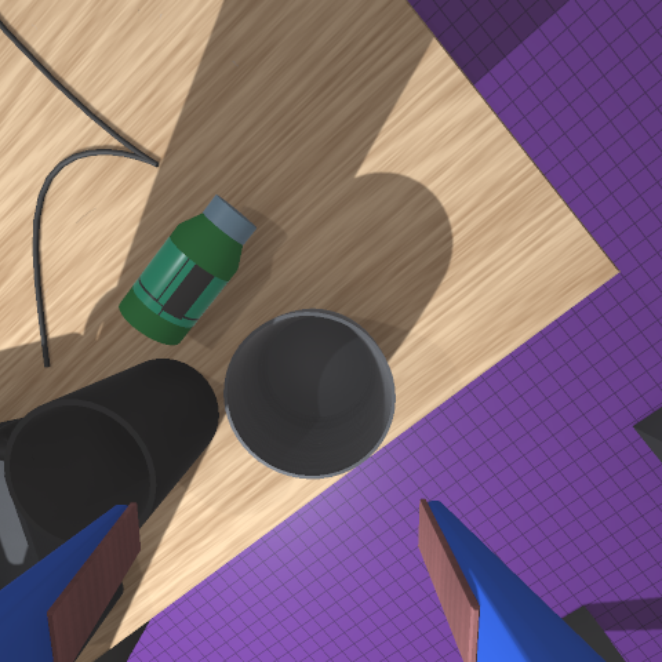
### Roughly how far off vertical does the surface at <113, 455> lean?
0 degrees.

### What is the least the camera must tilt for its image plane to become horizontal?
8 degrees.

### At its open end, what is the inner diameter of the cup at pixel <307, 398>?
8.2 cm.

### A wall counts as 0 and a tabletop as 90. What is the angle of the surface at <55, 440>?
0 degrees.

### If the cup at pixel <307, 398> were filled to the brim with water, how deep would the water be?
6.6 cm.

